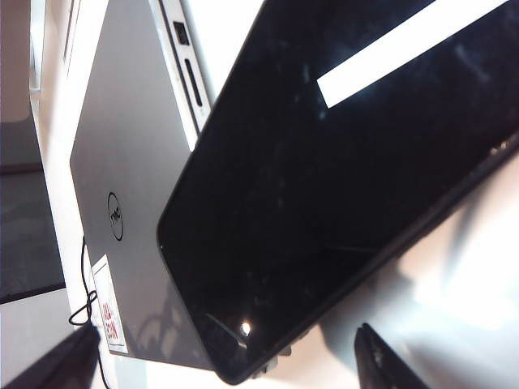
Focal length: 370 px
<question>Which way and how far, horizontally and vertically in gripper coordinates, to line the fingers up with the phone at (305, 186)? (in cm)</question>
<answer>Right by 2.0 centimetres; up by 2.7 centimetres.</answer>
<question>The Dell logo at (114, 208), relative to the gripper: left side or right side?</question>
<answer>Left.</answer>
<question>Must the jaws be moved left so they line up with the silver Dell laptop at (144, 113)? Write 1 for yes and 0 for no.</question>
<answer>1</answer>
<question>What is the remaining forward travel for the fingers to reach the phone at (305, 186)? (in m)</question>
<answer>0.032 metres.</answer>
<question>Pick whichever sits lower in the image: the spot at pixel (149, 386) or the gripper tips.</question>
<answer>The spot at pixel (149, 386).</answer>
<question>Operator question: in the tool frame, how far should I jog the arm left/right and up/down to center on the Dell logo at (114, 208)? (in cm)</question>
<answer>Left by 11.4 centimetres; down by 8.3 centimetres.</answer>
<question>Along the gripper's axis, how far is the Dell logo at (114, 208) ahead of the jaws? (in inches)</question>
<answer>7.1 inches.</answer>
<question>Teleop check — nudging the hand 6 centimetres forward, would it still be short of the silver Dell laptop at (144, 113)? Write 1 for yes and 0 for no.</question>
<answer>1</answer>
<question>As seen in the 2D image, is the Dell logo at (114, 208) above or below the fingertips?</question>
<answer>Above.</answer>
